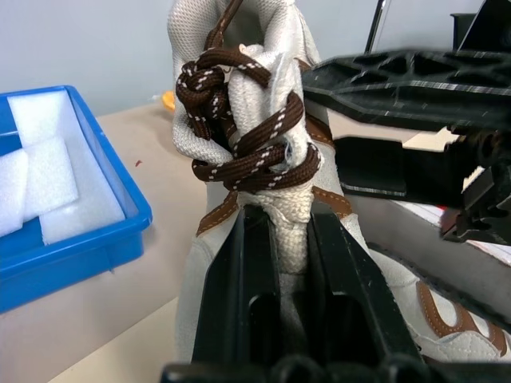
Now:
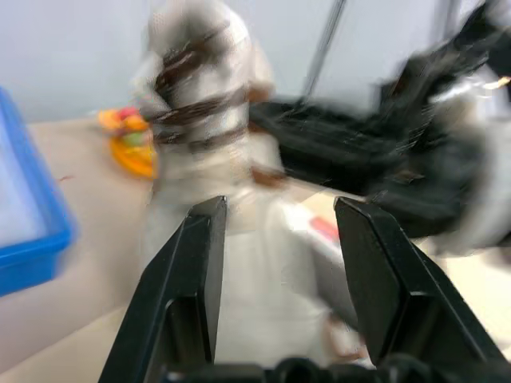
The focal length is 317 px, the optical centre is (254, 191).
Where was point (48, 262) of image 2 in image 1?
[129, 244]
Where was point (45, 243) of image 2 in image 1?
[123, 226]
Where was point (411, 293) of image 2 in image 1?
on the gripper
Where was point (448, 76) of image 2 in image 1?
out of view
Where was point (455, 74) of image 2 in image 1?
out of view
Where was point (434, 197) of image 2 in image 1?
out of view
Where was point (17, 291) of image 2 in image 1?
[107, 272]
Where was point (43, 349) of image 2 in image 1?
[135, 324]
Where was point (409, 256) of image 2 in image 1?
on the gripper
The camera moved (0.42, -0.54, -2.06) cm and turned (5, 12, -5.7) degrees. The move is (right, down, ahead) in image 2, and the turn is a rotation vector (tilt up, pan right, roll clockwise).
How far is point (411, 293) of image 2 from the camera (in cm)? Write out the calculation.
Match in image 1: it moves with the camera, so can't triangulate
Depth by eye ~ 6.2 cm
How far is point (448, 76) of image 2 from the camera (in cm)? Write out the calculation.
Match in image 1: out of view, so can't triangulate
Depth by eye ~ 12.9 cm
